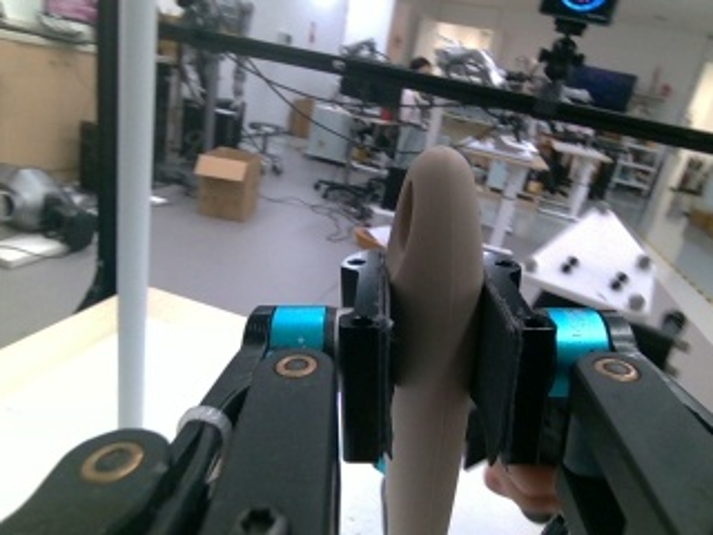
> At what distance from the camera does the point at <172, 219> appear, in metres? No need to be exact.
2.63 metres
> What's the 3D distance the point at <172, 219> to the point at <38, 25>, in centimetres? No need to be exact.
117 centimetres
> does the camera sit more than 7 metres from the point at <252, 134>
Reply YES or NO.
NO
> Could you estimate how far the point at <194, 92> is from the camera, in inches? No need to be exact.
127 inches
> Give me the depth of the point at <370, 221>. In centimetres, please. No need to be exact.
327 centimetres
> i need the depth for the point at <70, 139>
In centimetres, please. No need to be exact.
259 centimetres
